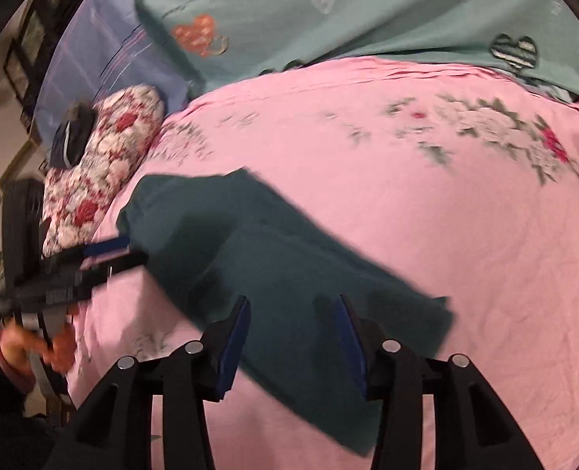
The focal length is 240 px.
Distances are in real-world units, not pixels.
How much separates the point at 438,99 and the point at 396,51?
6.87 inches

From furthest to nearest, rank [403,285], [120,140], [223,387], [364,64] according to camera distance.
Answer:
[120,140] > [364,64] > [403,285] > [223,387]

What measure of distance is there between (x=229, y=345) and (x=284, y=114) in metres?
0.450

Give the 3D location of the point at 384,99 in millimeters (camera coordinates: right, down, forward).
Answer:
(169, -244, 357)

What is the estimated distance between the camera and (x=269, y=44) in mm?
448

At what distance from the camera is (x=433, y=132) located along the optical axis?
284 millimetres

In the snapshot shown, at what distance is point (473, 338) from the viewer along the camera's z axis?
14.3 cm

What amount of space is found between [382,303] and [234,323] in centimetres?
13.0

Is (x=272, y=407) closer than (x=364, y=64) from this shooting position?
Yes

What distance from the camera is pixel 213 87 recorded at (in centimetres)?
61.7

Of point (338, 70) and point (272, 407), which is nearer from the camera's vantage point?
point (272, 407)

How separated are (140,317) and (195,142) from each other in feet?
1.340

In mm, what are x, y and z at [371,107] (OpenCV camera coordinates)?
(140, -222, 357)

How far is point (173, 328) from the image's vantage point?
25.2 centimetres

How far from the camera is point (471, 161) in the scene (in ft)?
0.781

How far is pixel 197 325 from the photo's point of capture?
0.240 m

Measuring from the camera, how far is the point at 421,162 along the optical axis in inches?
10.41

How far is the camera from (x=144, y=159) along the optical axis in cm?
57.0

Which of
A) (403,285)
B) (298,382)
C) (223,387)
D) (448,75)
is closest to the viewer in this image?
(223,387)

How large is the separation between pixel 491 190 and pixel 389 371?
27.3 cm

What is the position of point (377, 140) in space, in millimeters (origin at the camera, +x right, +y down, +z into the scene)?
(127, -137, 312)

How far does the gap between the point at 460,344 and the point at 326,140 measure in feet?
1.049

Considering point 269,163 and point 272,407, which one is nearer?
point 272,407
